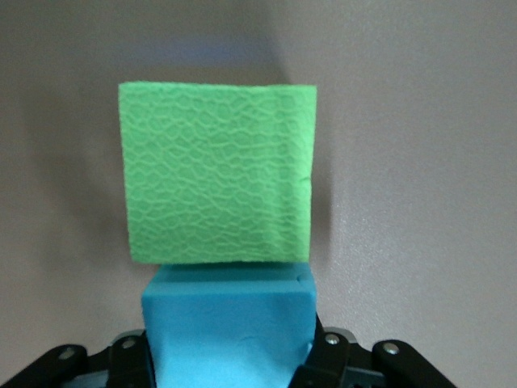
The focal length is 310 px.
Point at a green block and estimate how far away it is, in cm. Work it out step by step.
Position in the image: (218, 155)
Opposite edges: (124, 172), (309, 176)
Size in the image = √((309 − 124)² + (176 − 172)²) = 185 px
Real size ≈ 5.8 cm
Distance from the camera = focal length × real size ÷ size in the image = 310 × 5.8 ÷ 185 = 9.7 cm
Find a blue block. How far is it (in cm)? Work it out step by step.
Position in the image: (232, 325)
Opposite edges: (145, 325), (314, 325)
Size in the image = 314 − 145 = 169 px
Real size ≈ 5.6 cm
Distance from the camera = focal length × real size ÷ size in the image = 310 × 5.6 ÷ 169 = 10.3 cm
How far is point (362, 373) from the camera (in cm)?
10.2
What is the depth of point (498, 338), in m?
0.171
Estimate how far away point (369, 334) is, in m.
0.174
